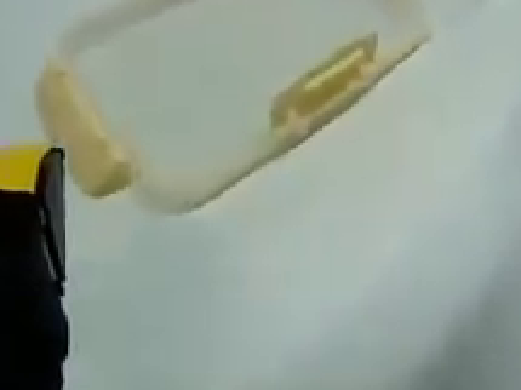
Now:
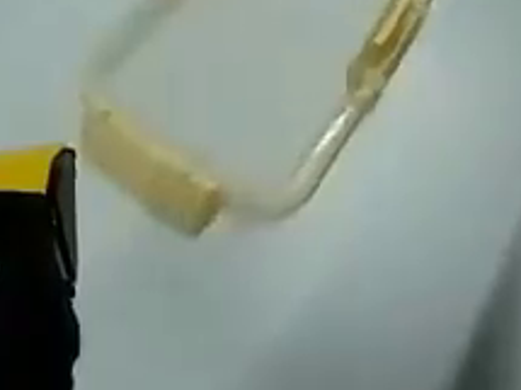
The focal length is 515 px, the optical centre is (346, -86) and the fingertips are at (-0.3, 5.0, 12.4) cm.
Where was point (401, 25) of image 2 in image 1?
[337, 82]
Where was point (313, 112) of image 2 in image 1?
[238, 133]
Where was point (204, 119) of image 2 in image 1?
[143, 109]
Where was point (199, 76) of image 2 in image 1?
[154, 73]
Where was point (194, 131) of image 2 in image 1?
[132, 116]
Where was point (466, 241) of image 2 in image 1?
[329, 281]
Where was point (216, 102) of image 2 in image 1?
[159, 99]
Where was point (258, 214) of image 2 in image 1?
[156, 201]
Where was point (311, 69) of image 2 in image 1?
[251, 97]
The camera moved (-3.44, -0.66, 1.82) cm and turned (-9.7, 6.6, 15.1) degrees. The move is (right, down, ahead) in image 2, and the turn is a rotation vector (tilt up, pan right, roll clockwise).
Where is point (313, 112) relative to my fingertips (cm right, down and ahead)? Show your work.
Same point in image 1: (238, 133)
Lens distortion: noticeable, but triangulation still works here
Corrected for the turn = (238, 133) rotated by (9.7, -6.6, -15.1) degrees = (232, 68)
Disparity in x = 232 − 313 = -81 px
Pixels from centre = 232 − 346 = -114 px
Depth = (focal length × move right − pixels from centre × move ahead) ÷ disparity = (515 × (-3.44) − (-114) × 1.82) ÷ (-81) = (-1771.6 − (-207.48)) ÷ (-81) = -1564.12 ÷ (-81) = 19.3 cm
Right of the camera ≈ -1.3 cm
Down from the camera ≈ 7.8 cm
From the fingertips = (right, down, depth) − fingertips = (-1.3, 7.8, 19.3) − (-0.3, 5.0, 12.4) = (-1.0, 2.8, 6.9) cm
Would closing now pinch that exact spot? no
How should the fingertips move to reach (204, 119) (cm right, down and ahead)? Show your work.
Same point in image 1: (143, 109)
Lens distortion: too large to triangulate
Depth by eye ≈ 18.5 cm
Right of the camera ≈ -5.6 cm
Down from the camera ≈ 8.0 cm
From the fingertips = (right, down, depth) − fingertips = (-5.6, 8.0, 18.5) − (-0.3, 5.0, 12.4) = (-5.3, 3.0, 6.1) cm
Would closing now pinch that exact spot? no
